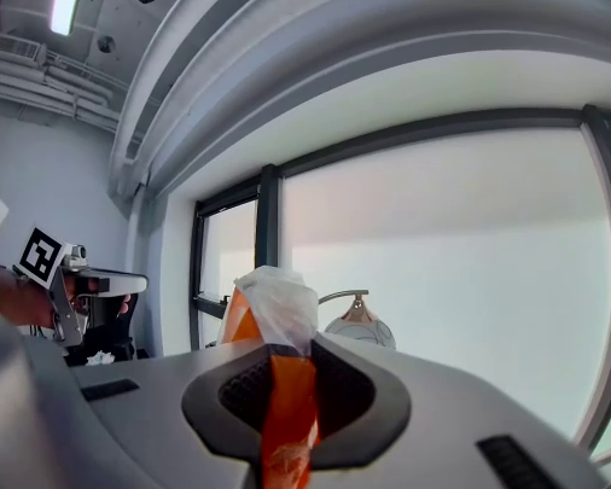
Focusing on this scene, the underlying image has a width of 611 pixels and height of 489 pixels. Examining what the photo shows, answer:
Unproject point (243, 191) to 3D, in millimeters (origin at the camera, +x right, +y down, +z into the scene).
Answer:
(-403, -346, 1126)

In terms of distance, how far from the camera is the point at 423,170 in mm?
636

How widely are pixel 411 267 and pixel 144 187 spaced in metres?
2.377

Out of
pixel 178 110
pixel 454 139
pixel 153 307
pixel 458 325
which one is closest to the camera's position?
pixel 458 325

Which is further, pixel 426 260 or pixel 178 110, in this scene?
pixel 178 110

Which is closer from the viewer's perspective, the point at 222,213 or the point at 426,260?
the point at 426,260

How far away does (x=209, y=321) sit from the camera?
1334mm

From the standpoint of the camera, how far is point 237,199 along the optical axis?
1149mm

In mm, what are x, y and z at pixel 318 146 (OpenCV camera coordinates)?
(63, -482, 835)

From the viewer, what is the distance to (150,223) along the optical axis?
5.398ft

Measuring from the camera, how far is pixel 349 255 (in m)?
0.780

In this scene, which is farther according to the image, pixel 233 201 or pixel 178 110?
pixel 233 201

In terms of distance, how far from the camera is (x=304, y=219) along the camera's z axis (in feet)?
3.067

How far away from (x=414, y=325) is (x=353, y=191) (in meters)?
0.617

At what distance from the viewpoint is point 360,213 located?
2.537 ft

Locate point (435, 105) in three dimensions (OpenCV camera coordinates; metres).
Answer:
(0.489, -0.525, 0.504)

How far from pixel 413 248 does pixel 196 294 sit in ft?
5.262

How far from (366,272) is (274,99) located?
0.850 metres

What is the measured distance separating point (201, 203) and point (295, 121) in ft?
3.994

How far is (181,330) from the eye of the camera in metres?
1.308

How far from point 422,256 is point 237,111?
1119 millimetres

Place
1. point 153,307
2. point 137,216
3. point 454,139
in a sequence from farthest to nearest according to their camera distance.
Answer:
point 137,216
point 153,307
point 454,139

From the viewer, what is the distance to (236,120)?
2.733 ft
